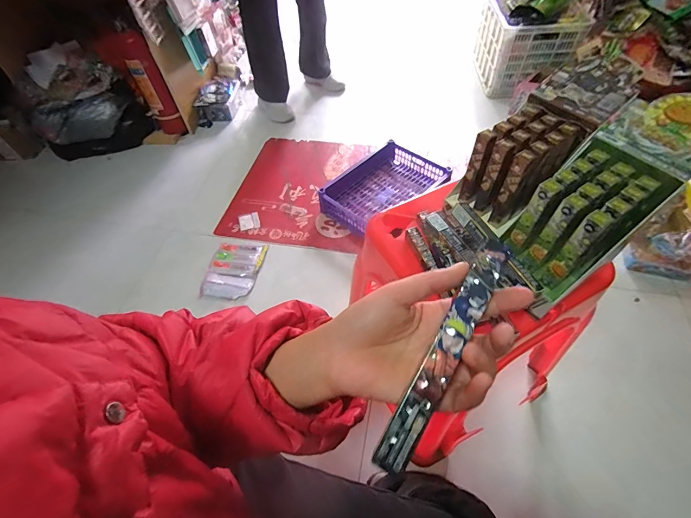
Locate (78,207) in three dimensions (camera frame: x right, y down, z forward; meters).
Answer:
(-1.196, -0.230, 1.537)

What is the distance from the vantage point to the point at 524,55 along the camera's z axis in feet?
4.78

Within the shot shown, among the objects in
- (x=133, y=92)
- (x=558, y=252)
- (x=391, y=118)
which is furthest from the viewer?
(x=391, y=118)

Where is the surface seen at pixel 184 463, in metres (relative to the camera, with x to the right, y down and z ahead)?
(-0.101, 0.128, 0.214)

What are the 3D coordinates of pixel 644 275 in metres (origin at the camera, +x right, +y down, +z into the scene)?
(0.880, 0.049, 1.009)

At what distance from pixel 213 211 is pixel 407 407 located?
1.27 m

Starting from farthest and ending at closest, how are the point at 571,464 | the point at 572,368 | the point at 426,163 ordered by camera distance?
the point at 426,163 → the point at 572,368 → the point at 571,464

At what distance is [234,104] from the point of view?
1.76 m

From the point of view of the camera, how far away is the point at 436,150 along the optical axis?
215.2 centimetres

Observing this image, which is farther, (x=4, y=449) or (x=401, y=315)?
(x=401, y=315)

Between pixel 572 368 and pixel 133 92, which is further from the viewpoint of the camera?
pixel 133 92

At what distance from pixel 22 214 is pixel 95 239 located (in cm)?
51.9

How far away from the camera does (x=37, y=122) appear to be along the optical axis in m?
1.53

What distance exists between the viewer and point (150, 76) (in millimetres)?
1445

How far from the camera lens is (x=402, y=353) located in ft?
0.80

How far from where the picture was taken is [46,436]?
143 mm

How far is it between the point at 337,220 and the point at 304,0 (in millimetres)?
1003

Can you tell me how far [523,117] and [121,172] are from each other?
172.1 cm

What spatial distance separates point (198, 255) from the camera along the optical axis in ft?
4.25

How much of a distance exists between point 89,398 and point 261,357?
11.7 cm

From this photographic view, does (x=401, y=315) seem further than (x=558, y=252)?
No

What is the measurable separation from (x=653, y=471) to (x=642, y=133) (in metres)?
0.73

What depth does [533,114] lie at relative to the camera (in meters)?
0.45
